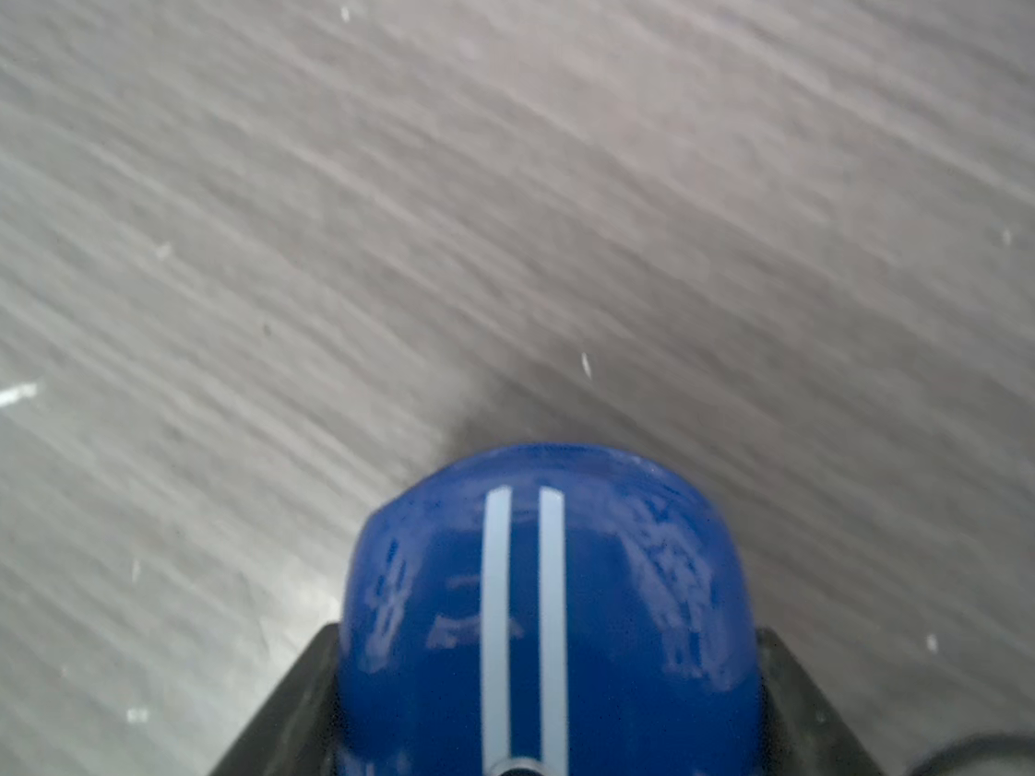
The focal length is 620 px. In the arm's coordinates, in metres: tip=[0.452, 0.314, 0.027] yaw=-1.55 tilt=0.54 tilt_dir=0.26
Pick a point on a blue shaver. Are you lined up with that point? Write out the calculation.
Blue shaver: at (545, 659)
Spot straight below the gripper: (581, 658)
Error right in the picture: about -0.001 m
Error up in the picture: about 0.012 m
Picture right, in the arm's axes = (cos(yaw), sin(yaw)) = (cos(-1.55), sin(-1.55)) = (0.021, -1.000)
Picture up, in the arm's axes = (-sin(yaw), cos(yaw)) = (1.000, 0.021)
Move = error right * picture right + error up * picture up = -0.001 * (0.021, -1.000) + 0.012 * (1.000, 0.021) = (0.012, 0.001) m
Target = tip + move = (0.452, 0.314) + (0.012, 0.001) = (0.464, 0.315) m
Length of the move = sqrt(0.012^2 + 0.001^2) = 0.012 m
Lined up (within 0.02 m)? 0.012 < 0.02, so yes
